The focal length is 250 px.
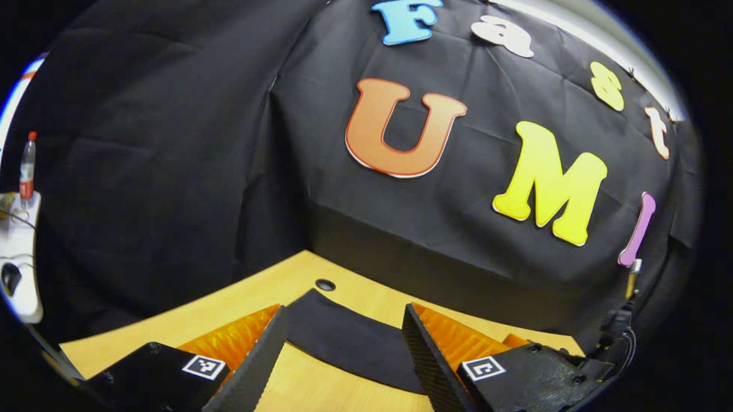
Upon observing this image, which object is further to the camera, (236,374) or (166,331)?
(166,331)

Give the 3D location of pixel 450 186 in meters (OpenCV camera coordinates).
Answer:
(0.207, -0.054, 0.562)

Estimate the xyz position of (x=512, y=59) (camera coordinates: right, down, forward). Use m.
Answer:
(0.456, -0.508, 0.502)

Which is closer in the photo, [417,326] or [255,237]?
[417,326]

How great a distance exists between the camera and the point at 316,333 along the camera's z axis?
34.5cm

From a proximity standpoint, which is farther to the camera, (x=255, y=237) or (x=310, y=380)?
(x=255, y=237)

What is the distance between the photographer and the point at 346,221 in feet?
2.055

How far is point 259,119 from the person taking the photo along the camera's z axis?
2.073 ft

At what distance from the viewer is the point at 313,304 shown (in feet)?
1.409

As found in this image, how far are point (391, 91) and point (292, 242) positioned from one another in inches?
23.33

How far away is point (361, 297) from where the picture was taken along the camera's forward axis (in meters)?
0.532

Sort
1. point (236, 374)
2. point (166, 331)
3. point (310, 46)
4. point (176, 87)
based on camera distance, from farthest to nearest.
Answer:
point (310, 46), point (176, 87), point (166, 331), point (236, 374)

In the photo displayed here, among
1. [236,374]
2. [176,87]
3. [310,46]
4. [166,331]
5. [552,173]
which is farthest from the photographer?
[310,46]

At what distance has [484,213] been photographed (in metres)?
0.540

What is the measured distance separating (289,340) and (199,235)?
478mm

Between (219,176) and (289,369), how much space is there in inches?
22.96

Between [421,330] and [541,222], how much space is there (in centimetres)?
58.4

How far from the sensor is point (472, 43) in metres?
0.541

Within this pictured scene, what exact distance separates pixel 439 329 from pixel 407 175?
1.687ft

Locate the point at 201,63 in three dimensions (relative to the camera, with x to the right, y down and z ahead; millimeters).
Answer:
(-418, -429, 408)

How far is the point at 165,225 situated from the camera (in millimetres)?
479

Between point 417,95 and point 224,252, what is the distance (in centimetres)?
77.8

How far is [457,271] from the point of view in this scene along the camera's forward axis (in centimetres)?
56.0
